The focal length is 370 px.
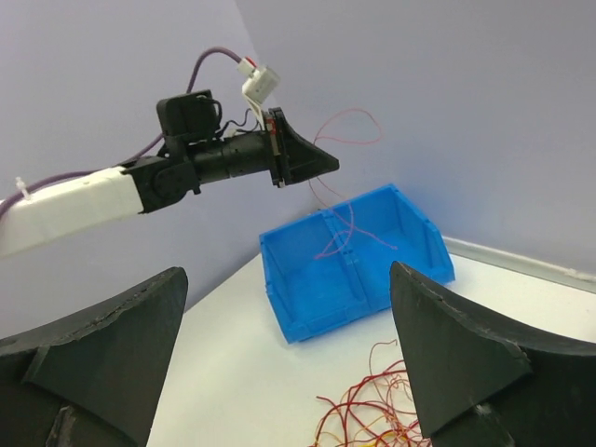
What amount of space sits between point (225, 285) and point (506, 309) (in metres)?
0.580

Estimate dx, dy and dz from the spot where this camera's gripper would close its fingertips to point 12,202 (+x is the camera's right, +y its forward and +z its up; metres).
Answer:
(-0.289, 0.223, 0.043)

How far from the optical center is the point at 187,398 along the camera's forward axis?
24.61 inches

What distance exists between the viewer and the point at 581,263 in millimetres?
575

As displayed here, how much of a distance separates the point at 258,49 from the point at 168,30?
0.210m

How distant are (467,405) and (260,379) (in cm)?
57.9

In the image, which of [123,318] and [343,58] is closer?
[123,318]

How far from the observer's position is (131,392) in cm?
9.9

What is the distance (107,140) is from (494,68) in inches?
25.87

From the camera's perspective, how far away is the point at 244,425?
21.56 inches

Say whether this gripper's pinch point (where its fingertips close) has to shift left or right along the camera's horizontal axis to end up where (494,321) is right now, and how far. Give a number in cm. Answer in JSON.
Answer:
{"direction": "right", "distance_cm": 5.0}

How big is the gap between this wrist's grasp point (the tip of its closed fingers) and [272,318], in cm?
59.6

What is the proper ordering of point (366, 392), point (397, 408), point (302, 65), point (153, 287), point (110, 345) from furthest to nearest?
point (302, 65) → point (366, 392) → point (397, 408) → point (153, 287) → point (110, 345)

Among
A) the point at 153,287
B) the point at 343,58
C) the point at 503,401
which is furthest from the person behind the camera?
the point at 343,58

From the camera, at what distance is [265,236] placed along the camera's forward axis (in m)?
0.771

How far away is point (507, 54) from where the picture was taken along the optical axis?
48.4cm

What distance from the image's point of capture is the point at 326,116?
81.0 cm

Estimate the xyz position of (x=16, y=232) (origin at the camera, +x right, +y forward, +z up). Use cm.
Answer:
(-28.9, 37.0, -0.6)

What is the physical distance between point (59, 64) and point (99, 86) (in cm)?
6.5

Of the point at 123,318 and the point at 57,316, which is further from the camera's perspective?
the point at 57,316

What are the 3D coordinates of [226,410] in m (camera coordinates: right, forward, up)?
(-0.116, 0.580, -0.292)

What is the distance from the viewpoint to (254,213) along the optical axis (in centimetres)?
92.9

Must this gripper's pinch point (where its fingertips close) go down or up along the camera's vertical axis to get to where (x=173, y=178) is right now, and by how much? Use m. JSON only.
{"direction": "up", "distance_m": 0.077}

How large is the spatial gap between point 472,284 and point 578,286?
0.149 meters

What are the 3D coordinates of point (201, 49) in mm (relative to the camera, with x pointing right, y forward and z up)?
(-205, 761, 367)

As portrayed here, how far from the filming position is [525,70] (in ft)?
1.569

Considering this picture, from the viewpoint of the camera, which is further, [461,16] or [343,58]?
[343,58]
